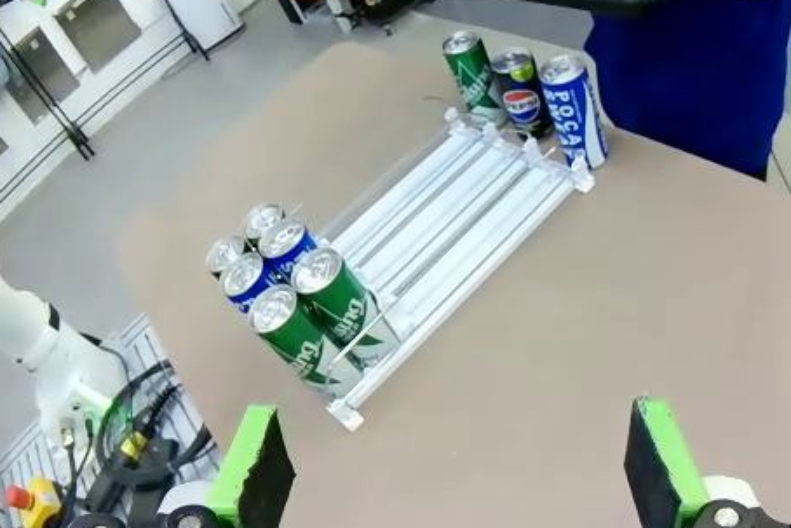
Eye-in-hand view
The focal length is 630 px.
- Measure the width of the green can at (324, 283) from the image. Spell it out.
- two inches
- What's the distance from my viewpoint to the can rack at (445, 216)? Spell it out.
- twenty-nine inches
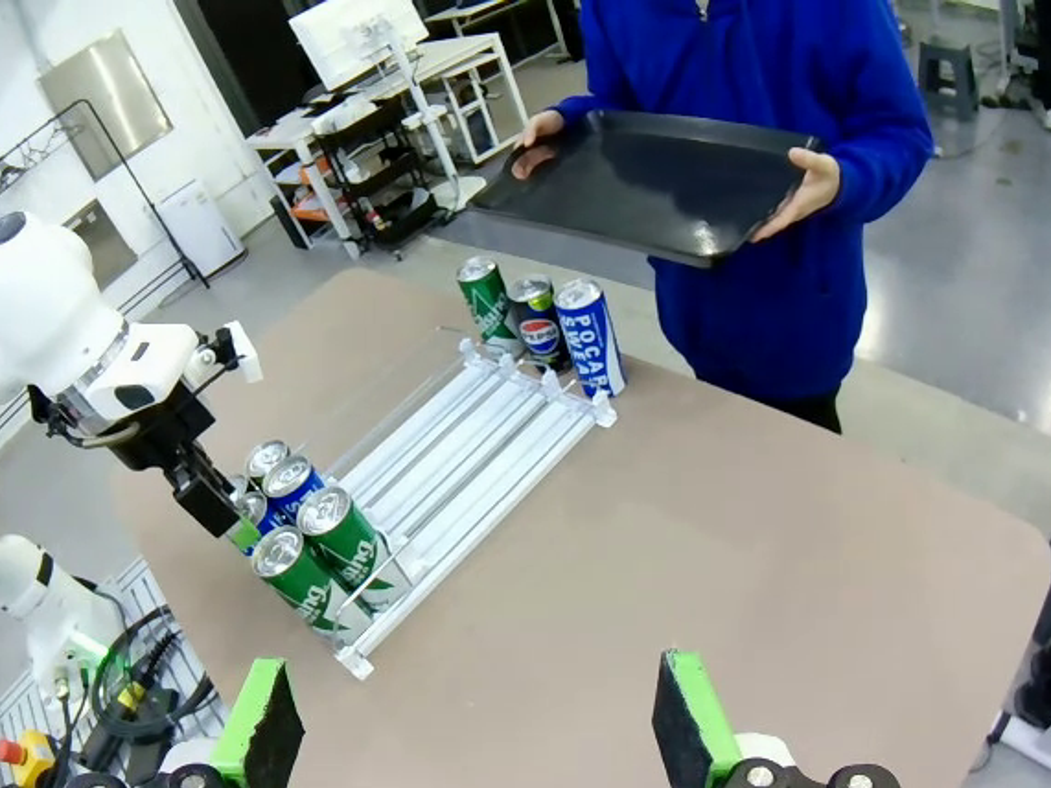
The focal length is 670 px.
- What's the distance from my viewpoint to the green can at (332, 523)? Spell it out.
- twenty-one inches
